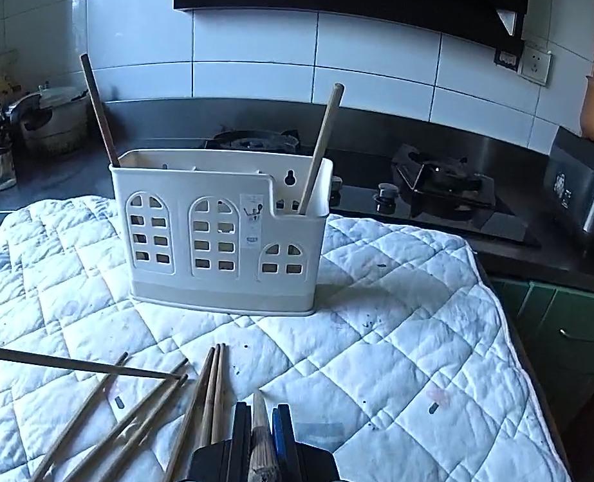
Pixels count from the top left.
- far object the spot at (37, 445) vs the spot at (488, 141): the spot at (488, 141)
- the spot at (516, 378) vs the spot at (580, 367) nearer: the spot at (516, 378)
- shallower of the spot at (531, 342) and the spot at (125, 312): the spot at (125, 312)
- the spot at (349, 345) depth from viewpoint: 355 millimetres
